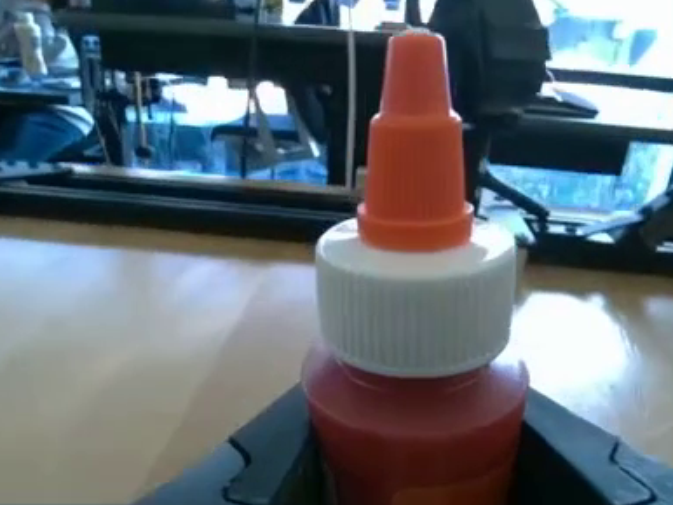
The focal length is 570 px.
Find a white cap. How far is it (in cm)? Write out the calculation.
Position in the image: (414, 305)
Opposite edges: (318, 297), (512, 302)
Apparent size = sqrt((512 - 318)**2 + (302 - 297)**2) = 194 px
Real size ~ 2.5 cm
Distance = focal length * real size / apparent size = 570 * 2.5 / 194 = 7.3 cm
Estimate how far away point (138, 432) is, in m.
0.216
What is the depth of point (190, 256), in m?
0.373
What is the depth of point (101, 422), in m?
0.220
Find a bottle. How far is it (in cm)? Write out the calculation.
Position in the image: (414, 380)
Opposite edges: (321, 318), (509, 318)
Apparent size = 509 - 321 = 188 px
Real size ~ 2.5 cm
Distance = focal length * real size / apparent size = 570 * 2.5 / 188 = 7.6 cm
